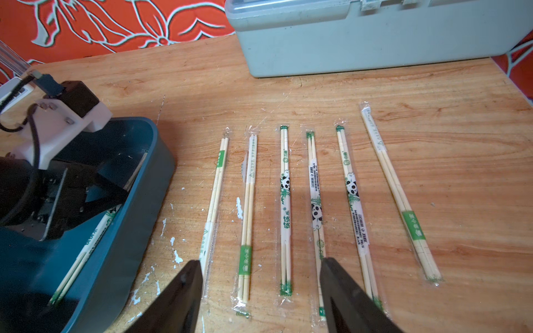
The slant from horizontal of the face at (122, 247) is 82°.
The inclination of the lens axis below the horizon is 59°.
